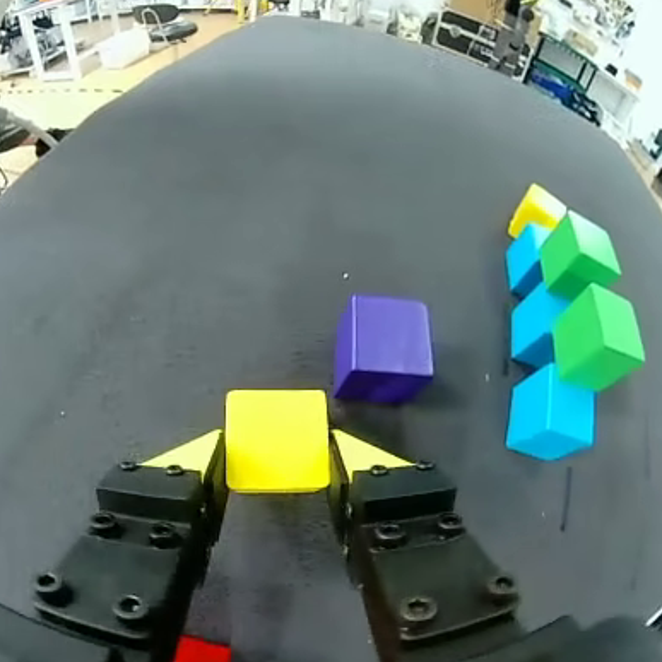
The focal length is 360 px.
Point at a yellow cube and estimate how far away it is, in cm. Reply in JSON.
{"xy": [277, 435], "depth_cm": 9.9}
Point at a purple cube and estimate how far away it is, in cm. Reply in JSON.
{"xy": [384, 348], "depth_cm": 11.6}
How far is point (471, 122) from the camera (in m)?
0.288
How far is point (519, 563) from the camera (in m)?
0.098
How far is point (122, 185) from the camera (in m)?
0.195
